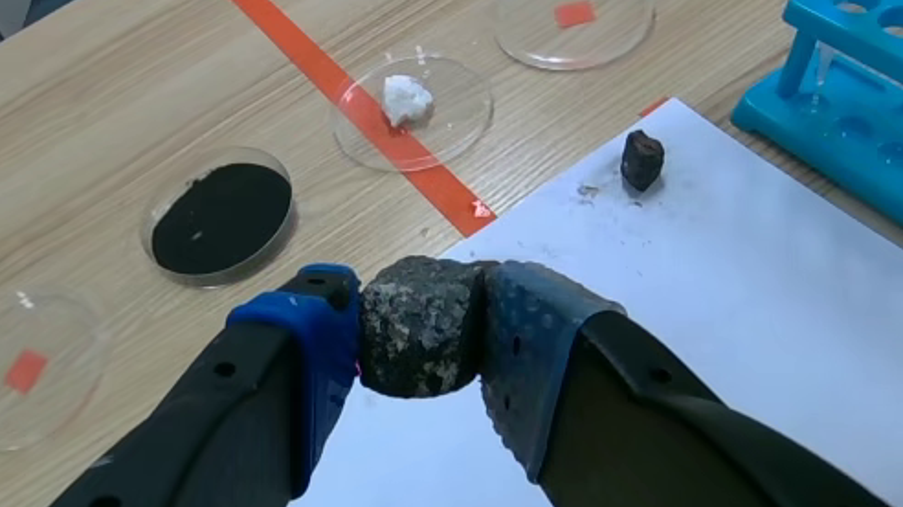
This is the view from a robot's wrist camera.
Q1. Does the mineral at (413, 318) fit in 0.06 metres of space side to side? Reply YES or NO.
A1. YES

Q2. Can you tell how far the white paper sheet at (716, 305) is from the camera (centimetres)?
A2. 31.2 centimetres

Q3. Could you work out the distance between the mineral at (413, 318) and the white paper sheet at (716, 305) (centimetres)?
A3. 22.9 centimetres

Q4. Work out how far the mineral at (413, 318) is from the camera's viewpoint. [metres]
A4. 0.135 metres

